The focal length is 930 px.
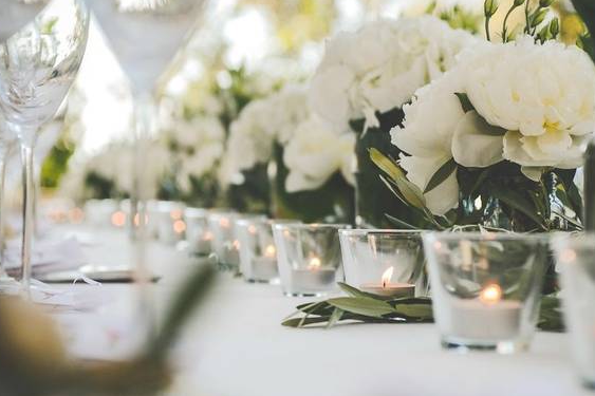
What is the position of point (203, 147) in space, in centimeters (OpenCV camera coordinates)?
(-30, -16, 299)

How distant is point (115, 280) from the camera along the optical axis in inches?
50.0

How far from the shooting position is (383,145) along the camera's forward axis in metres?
1.14

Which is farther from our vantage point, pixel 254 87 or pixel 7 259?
pixel 254 87

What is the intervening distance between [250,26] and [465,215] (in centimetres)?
921

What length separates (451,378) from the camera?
0.47m

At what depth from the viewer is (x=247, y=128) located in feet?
6.63

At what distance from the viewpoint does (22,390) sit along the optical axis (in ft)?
0.93

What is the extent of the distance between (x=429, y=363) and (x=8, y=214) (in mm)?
3202

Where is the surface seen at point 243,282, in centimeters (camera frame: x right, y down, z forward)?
(-7, 11, 118)

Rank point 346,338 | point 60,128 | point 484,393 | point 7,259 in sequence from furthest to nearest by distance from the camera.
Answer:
point 60,128 > point 7,259 > point 346,338 > point 484,393

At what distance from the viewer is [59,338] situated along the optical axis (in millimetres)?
291

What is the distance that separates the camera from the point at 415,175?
0.87 metres

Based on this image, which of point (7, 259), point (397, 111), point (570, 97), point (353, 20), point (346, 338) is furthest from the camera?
point (353, 20)

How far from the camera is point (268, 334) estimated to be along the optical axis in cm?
68

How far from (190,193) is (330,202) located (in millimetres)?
1551

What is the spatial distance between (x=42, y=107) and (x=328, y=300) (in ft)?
1.27

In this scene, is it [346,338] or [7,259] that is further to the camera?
[7,259]

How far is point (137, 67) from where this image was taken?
60 cm

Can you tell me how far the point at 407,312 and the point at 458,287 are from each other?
0.55 feet

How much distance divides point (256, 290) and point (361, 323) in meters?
0.31

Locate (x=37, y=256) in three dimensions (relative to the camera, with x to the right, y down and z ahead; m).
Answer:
(-0.40, 0.09, 1.47)
